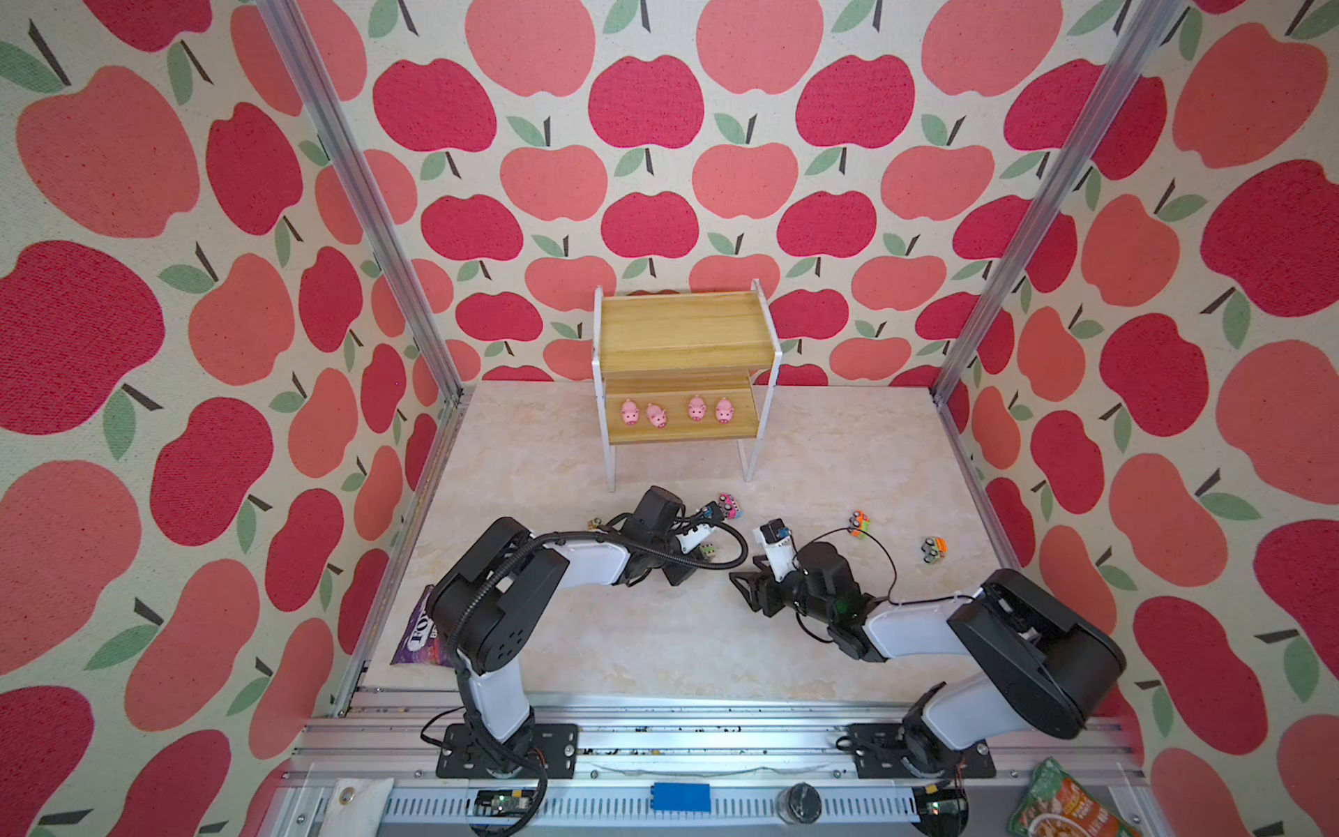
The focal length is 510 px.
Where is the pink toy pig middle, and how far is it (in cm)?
(657, 416), 93.6 cm
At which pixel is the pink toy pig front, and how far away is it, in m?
(724, 409), 0.950 m
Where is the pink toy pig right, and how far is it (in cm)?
(630, 413), 94.3 cm
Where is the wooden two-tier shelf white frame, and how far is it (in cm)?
(671, 367), 80.2 cm
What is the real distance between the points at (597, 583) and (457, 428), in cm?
67.8
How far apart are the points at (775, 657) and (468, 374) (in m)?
0.93
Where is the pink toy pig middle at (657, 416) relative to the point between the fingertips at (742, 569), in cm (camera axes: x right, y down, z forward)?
-15.2, -27.3, 2.8
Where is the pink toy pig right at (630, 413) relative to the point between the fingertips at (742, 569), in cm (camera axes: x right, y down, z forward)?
-20.2, -27.9, 3.6
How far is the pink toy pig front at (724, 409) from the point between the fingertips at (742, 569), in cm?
29.1
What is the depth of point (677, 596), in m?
0.91
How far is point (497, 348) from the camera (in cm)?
118.0
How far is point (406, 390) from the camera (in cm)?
107.1
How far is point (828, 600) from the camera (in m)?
0.71
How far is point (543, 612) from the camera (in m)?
0.52
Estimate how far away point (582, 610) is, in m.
0.90
